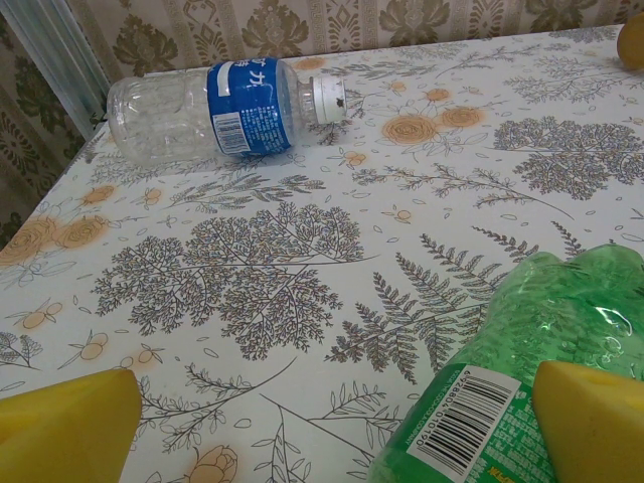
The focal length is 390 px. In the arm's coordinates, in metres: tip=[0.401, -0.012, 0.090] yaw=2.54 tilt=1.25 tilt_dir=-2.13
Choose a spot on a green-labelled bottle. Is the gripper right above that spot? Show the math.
Green-labelled bottle: pixel (574, 311)
Spot straight below the gripper: (356, 473)
Offset right in the image ≈ 0.072 m
Offset up in the image ≈ 0.028 m
Image right, in the arm's axes = (cos(yaw), sin(yaw)) = (cos(2.54), sin(2.54)) = (-0.824, 0.566)
Image up, in the arm's axes = (-sin(yaw), cos(yaw)) = (-0.566, -0.824)
Move = offset right × image right + offset up × image up = 0.072 × (-0.824, 0.566) + 0.028 × (-0.566, -0.824) = (-0.075, 0.018) m
New position = tip + move = (0.401, -0.012) + (-0.075, 0.018) = (0.326, 0.006) m
Distance to move = √((-0.075)² + 0.018²) = 0.077 m
Lined up (within 0.02 m)? 0.077 ≥ 0.02, so no
